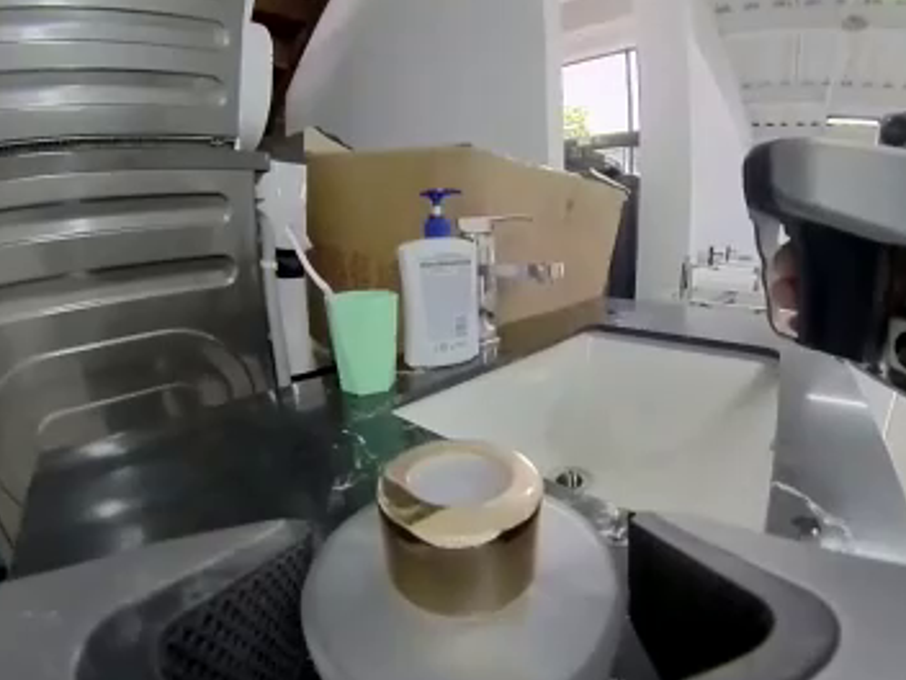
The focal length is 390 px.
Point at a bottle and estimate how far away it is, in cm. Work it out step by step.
Position in the image: (438, 264)
Opposite edges: (401, 280), (473, 275)
Span in the image = √((473 - 401)² + (280 - 275)²) = 72 px
Actual span ≈ 8.1 cm
Distance = focal length · actual span / span in the image = 390 · 8.1 / 72 = 43.9 cm
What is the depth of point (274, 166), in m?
1.14
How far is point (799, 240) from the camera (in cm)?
12.3
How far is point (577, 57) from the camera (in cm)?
347.1
